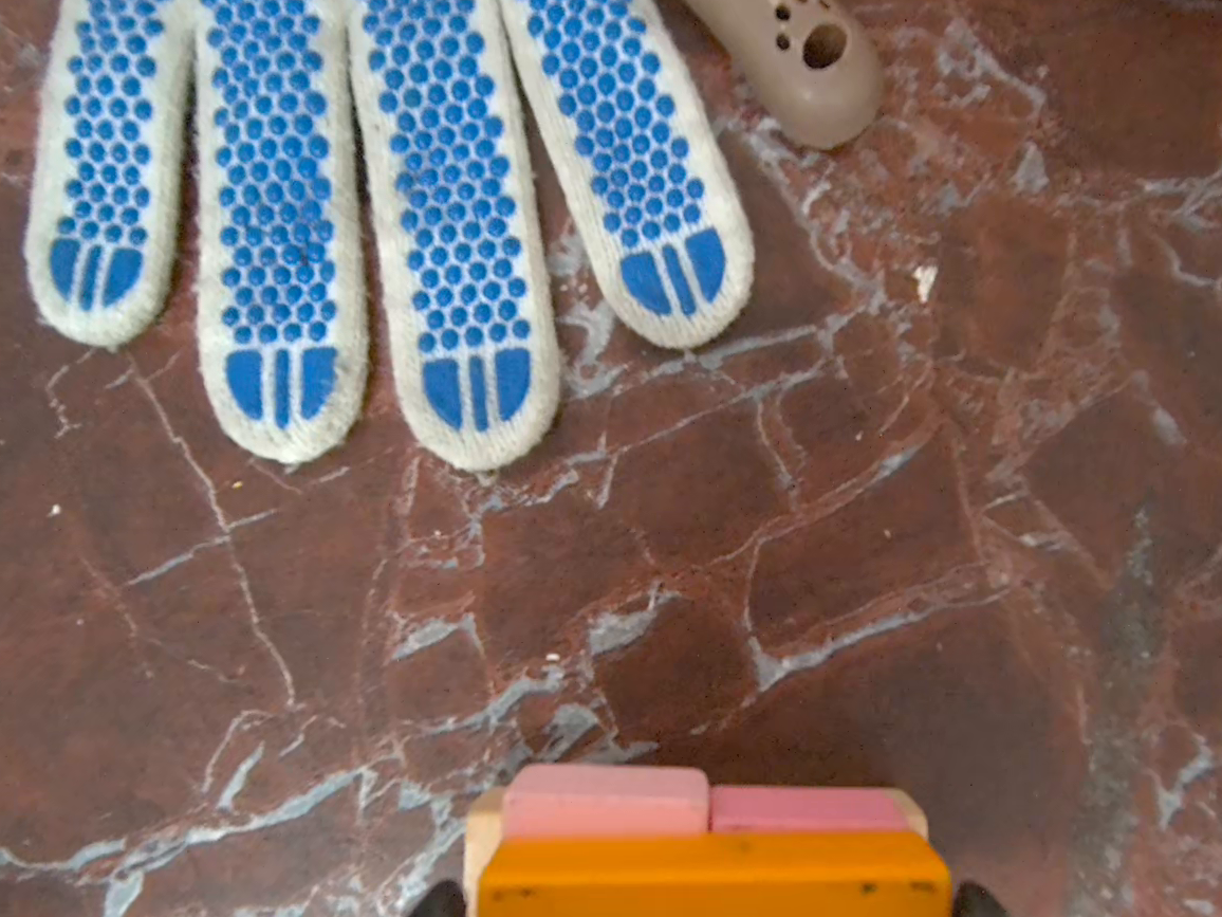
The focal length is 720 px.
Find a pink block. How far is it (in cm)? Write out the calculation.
Location: (566, 800)
Edge pixels: (504, 802), (709, 798)
Apparent size = √((709 - 504)² + (802 - 798)²) = 205 px
Actual size ≈ 2.9 cm
Depth = focal length · actual size / apparent size = 720 · 2.9 / 205 = 10.2 cm
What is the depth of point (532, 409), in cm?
12.9
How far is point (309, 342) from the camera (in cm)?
12.9
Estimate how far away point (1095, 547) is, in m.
0.13
